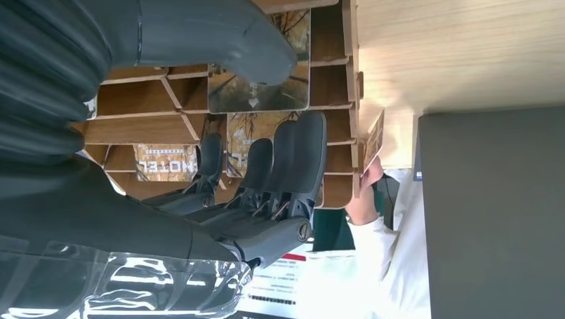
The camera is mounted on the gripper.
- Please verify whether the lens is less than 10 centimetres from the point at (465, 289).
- Nope.
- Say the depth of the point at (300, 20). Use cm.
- I'd estimate 14.8 centimetres.
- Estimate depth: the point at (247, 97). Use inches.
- Depth: 6.0 inches.
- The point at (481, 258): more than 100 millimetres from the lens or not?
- Yep.
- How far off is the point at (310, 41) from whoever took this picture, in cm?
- 15.0 centimetres.
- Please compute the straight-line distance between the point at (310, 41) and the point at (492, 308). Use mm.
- The distance is about 222 millimetres.
